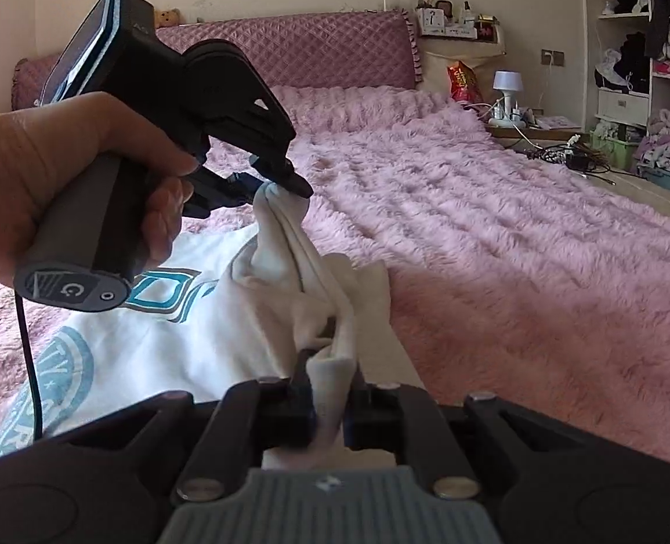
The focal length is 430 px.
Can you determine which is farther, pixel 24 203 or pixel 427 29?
pixel 427 29

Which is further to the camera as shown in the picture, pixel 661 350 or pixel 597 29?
pixel 597 29

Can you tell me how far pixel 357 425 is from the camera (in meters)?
0.089

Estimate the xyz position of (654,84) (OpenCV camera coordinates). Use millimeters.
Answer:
(1712, -983, 1694)

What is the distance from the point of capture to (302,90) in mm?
1732

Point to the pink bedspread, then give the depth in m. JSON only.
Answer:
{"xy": [538, 276], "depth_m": 0.372}

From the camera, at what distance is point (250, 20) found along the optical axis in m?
1.765

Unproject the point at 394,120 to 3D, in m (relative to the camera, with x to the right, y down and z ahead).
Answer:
(0.208, -0.522, 1.432)

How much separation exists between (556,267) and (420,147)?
767 mm

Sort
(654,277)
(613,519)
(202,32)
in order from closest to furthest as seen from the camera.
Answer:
(613,519)
(654,277)
(202,32)

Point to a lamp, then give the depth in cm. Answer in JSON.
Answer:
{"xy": [509, 85], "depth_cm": 133.4}

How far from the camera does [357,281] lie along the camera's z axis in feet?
1.218

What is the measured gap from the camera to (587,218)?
525 mm

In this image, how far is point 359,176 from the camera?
0.820m

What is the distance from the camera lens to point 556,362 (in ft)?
0.851

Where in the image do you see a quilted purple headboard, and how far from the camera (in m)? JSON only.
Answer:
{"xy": [311, 44], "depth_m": 1.756}

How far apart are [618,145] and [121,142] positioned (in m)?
2.545

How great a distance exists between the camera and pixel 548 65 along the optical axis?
2110 millimetres

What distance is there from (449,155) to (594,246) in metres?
0.535

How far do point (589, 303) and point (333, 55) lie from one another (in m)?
1.770
